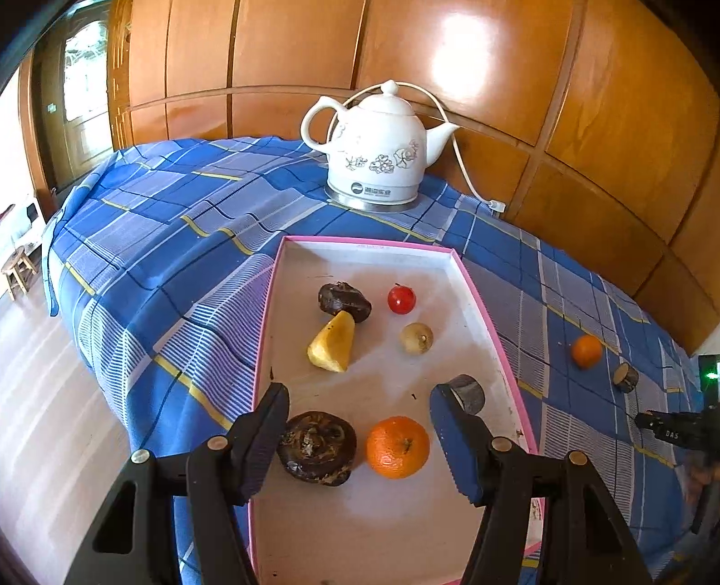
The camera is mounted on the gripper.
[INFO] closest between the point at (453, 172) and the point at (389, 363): the point at (389, 363)
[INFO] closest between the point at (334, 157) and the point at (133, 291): the point at (133, 291)
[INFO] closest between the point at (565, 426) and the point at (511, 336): the point at (565, 426)
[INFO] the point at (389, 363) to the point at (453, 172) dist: 44 centimetres
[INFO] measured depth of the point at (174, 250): 28 centimetres
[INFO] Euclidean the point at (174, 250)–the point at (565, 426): 46 centimetres
